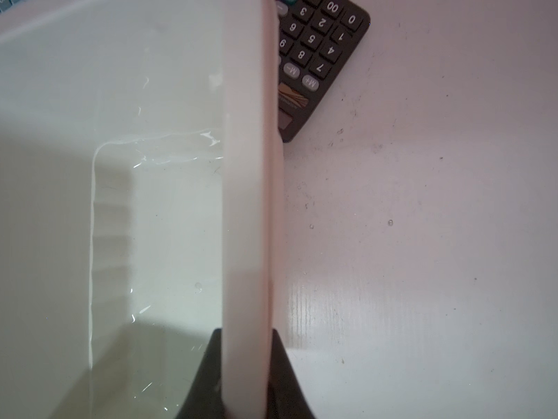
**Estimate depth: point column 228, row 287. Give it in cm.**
6.8 centimetres.

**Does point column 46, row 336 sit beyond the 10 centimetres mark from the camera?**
Yes.

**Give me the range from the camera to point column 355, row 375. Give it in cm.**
27.1 centimetres.

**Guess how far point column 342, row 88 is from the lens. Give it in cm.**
25.1 centimetres.

